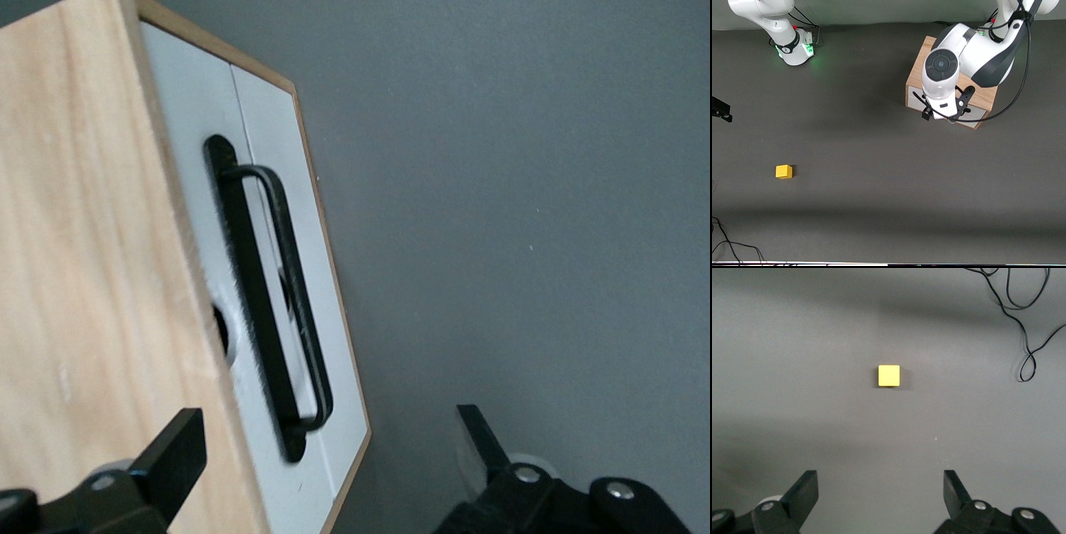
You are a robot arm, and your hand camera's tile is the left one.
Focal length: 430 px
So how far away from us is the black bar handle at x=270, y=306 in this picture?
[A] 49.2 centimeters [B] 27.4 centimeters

B

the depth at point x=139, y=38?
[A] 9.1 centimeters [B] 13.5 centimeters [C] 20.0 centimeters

C

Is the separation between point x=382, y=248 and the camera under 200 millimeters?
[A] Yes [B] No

B

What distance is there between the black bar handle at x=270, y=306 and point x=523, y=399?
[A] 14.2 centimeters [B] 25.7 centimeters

B

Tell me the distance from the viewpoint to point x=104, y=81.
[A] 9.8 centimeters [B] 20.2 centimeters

B

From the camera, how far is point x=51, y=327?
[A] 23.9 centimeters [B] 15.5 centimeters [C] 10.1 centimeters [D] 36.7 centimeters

A

